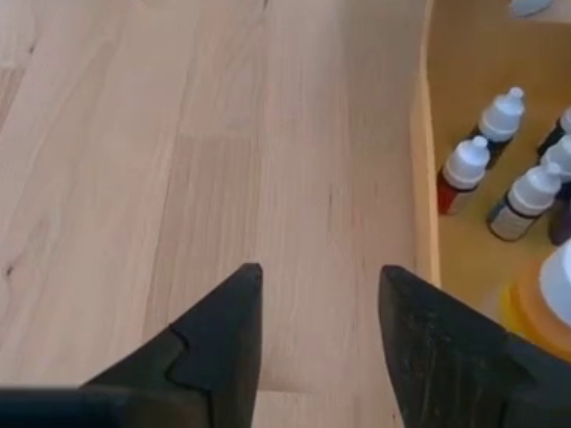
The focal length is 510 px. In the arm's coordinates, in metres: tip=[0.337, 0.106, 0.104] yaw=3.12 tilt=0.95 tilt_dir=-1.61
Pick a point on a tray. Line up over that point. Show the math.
Tray: at (423, 167)
Spot straight below the gripper: (298, 414)
Offset right in the picture ≈ 0.050 m
Offset up in the picture ≈ 0.087 m
Picture right, in the arm's axes = (cos(yaw), sin(yaw)) = (cos(3.12), sin(3.12)) = (-1.000, 0.022)
Picture up, in the arm's axes = (-sin(yaw), cos(yaw)) = (-0.022, -1.000)
Move = offset right * picture right + offset up * picture up = 0.050 * (-1.000, 0.022) + 0.087 * (-0.022, -1.000) = (-0.052, -0.086) m
Goal = tip + move = (0.337, 0.106) + (-0.052, -0.086) = (0.285, 0.020) m
Length of the move = sqrt((-0.052)^2 + (-0.086)^2) = 0.100 m
Lined up already (within 0.02 m)? 0.100 >= 0.02, so no
